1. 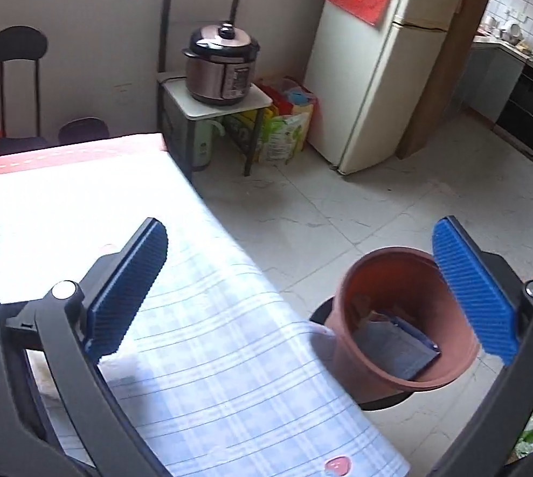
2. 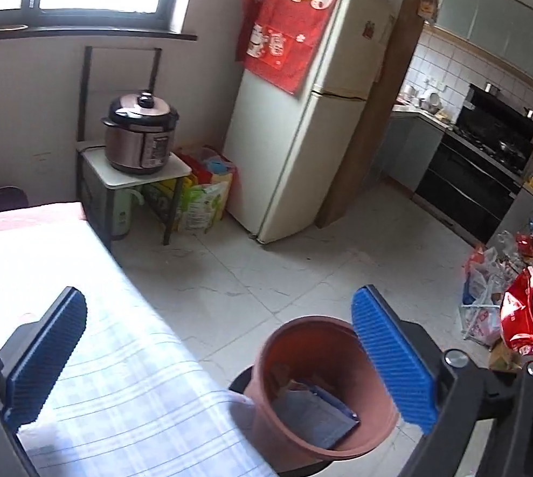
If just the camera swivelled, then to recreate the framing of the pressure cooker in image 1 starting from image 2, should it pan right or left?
left

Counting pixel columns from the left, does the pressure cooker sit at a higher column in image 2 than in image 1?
no

